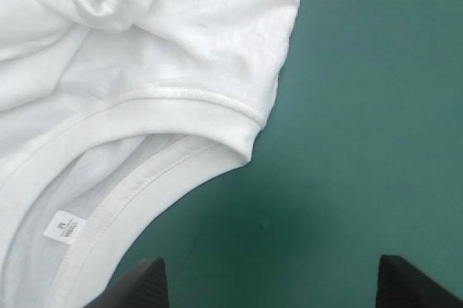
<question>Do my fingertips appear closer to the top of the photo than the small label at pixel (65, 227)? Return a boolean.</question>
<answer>False.</answer>
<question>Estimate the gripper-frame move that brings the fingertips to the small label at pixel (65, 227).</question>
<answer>Left by 109 mm, then down by 30 mm, then forward by 96 mm.</answer>
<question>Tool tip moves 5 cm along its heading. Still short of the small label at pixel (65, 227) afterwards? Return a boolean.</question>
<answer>True</answer>
